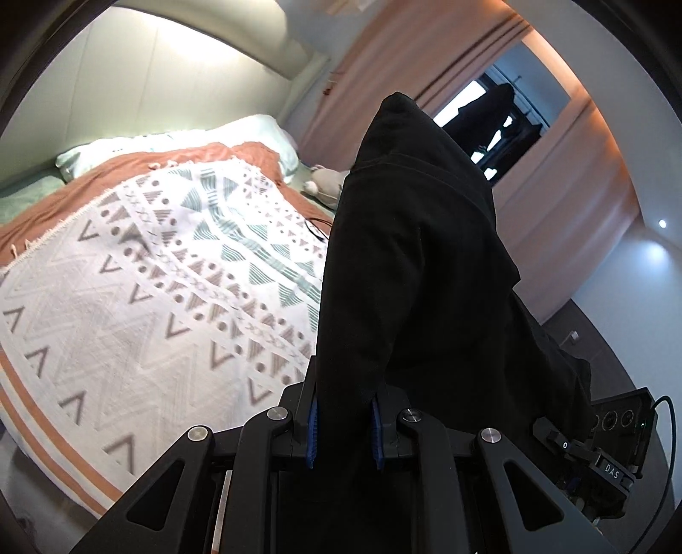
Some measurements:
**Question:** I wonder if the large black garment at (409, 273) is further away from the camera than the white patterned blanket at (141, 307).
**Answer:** no

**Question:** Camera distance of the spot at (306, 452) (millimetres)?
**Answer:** Estimated at 63 millimetres.

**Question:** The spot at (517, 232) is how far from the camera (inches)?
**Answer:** Roughly 58.6 inches.

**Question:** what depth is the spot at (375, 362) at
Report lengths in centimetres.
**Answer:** About 8.5 centimetres from the camera.

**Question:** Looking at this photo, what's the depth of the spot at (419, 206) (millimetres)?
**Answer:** About 95 millimetres.

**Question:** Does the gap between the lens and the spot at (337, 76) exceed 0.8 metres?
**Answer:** yes

